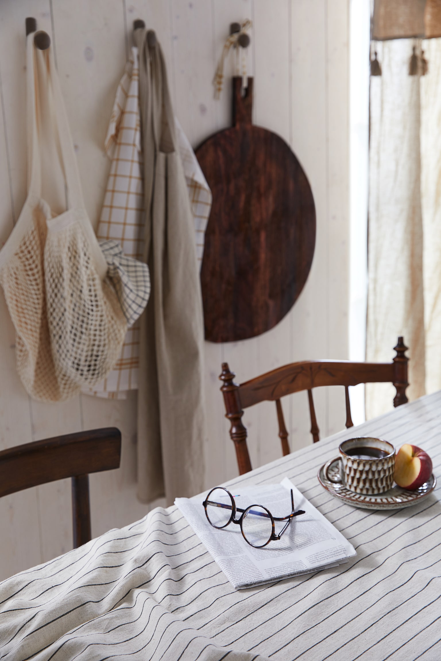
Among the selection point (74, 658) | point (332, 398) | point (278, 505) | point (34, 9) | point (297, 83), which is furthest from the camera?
point (332, 398)

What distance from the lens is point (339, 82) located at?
1879 mm

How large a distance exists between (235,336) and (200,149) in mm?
582

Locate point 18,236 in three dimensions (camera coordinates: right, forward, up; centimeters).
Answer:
(-46, 124, 21)

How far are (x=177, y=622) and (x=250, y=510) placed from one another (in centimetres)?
24

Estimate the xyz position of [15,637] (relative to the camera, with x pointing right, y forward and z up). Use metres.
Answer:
(-0.22, 0.58, -0.32)

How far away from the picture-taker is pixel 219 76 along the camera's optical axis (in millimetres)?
1582

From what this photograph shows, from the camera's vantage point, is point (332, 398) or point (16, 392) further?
point (332, 398)

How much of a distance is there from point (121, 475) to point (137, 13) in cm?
126

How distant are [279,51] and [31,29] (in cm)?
80

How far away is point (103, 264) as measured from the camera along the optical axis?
130 centimetres

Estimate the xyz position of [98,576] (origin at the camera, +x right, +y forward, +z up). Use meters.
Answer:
(-0.15, 0.67, -0.30)

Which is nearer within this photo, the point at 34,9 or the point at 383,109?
the point at 34,9

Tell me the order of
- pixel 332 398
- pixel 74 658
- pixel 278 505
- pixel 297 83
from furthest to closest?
pixel 332 398, pixel 297 83, pixel 278 505, pixel 74 658

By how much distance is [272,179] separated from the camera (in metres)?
1.75

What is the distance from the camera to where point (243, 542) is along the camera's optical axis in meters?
0.73

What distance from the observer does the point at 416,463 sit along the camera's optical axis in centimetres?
84

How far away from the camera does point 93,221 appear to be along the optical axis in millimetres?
1441

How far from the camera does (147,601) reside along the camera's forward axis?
63 cm

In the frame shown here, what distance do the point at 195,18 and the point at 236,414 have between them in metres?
1.13

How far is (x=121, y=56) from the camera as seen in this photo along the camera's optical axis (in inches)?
55.5

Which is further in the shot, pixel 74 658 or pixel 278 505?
pixel 278 505

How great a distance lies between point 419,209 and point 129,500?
56.9 inches
